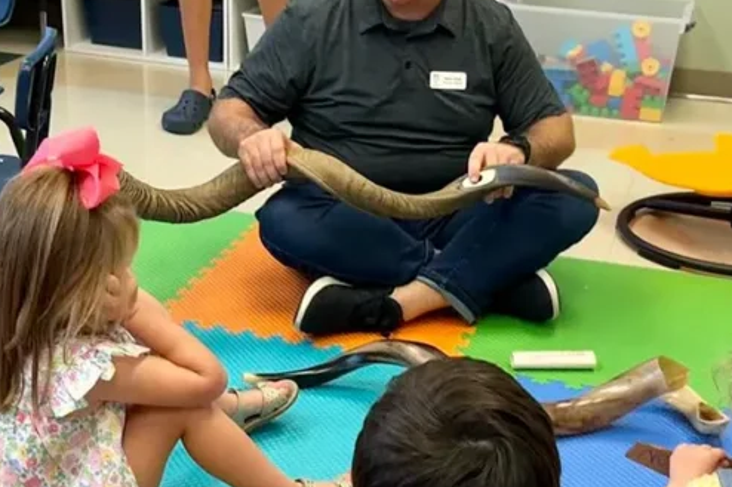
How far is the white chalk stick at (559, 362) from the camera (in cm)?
247.9
